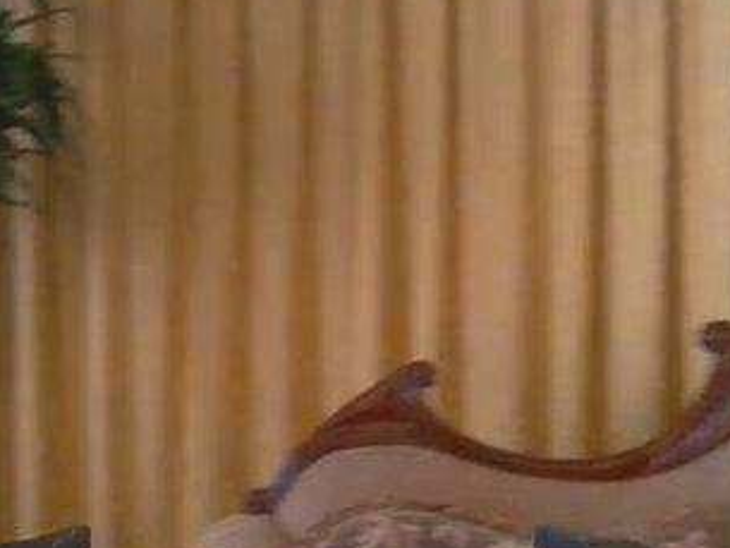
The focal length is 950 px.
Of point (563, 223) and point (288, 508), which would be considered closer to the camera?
point (288, 508)

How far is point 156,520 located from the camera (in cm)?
242.6

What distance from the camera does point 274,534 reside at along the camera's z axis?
5.625ft

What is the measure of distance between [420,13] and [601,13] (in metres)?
0.431

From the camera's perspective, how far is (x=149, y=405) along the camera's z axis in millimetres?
2434

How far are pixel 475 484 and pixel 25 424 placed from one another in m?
1.273

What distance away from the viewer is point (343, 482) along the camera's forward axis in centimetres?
178.6

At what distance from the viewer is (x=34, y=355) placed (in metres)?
2.425

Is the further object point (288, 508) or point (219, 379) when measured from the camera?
point (219, 379)

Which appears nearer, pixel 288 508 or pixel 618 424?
pixel 288 508

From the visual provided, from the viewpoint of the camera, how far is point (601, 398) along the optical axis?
2.348m

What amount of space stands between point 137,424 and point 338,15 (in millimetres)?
1171

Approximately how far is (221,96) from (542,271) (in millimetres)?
919

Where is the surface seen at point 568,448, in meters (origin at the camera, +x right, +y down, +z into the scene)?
(0.488, 0.427, 2.331)

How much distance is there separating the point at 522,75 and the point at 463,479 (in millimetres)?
1064

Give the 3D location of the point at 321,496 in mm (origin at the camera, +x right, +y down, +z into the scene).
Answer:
(-84, 425, 1779)

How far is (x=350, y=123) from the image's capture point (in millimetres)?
2402

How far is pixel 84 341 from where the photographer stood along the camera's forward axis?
7.956 feet

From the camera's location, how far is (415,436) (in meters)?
1.828

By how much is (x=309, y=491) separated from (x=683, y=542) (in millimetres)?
664

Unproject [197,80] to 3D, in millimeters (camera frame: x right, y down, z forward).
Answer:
(-436, -499, 2429)
